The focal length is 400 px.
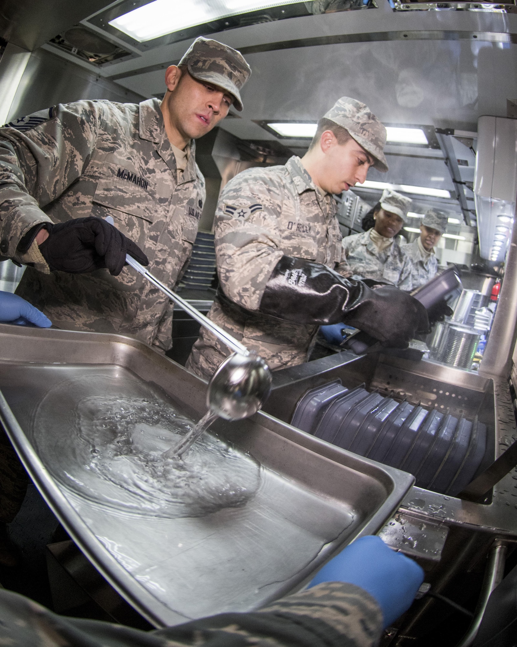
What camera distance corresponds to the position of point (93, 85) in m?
2.32

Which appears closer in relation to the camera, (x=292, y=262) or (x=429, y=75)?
(x=292, y=262)

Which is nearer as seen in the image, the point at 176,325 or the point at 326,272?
the point at 326,272

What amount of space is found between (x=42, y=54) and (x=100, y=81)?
30 cm

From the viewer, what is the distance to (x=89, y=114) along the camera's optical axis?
4.86 ft

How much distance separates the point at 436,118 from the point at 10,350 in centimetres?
245

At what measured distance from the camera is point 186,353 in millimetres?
3066

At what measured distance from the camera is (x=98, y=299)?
5.58 ft

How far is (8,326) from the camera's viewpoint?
3.14 feet

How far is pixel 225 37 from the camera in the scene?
6.40ft

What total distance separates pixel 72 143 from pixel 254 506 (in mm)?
1392

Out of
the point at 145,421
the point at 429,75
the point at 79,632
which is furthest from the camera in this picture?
the point at 429,75

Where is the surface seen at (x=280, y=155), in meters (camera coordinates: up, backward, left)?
(1.41, -3.34, -0.19)

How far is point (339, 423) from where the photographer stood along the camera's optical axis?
1148 mm

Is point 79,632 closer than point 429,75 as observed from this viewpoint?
Yes

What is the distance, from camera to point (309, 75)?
86.2 inches

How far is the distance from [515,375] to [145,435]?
1538 millimetres

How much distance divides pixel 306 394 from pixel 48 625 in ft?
3.23

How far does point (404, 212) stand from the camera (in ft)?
13.7

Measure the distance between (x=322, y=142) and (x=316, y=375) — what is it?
103 centimetres

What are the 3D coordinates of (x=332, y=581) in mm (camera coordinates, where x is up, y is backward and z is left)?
(-273, -420, -78)

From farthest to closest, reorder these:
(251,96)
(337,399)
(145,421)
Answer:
(251,96) → (337,399) → (145,421)

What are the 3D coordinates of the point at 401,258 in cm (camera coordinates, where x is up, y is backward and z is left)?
(77, -475, -171)
